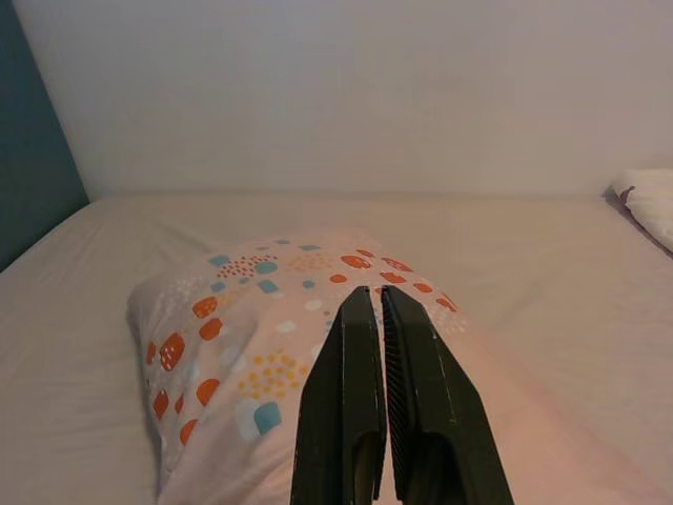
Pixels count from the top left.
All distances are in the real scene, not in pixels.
1. Tell me how far it is between pixel (94, 198) and pixel (117, 398).
63.6cm
2. Not the pixel distance, the real one: how far is pixel (384, 119) from pixel (251, 41)?
31.3cm
3. I want the depth gap: how far behind pixel (117, 398) is pixel (384, 119)?
41.0cm
4. Distance of pixel (277, 458) relative to pixel (631, 208)?
99.5cm
